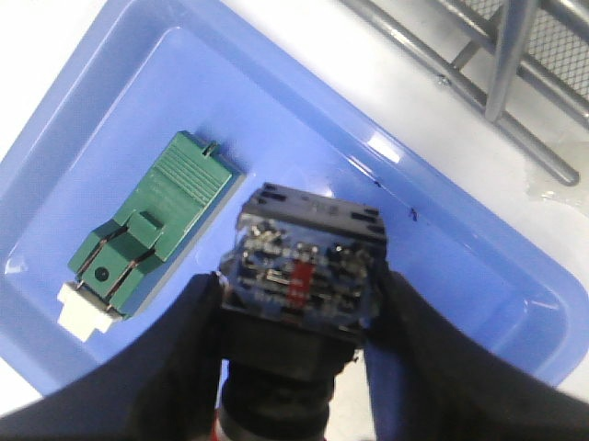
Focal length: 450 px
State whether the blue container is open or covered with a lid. The blue container is open, with no lid on it.
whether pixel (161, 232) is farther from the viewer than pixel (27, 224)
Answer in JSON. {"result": false}
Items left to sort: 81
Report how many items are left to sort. 81 items
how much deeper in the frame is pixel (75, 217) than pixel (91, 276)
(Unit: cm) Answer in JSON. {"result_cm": 4.9}
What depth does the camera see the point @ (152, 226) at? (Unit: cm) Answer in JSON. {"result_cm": 26.4}
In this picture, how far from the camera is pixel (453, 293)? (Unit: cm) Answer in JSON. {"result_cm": 27.2}
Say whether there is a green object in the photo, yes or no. Yes, there is a green object in the photo.
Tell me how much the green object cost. The photo can't show what the green object cost, so I can't tell.
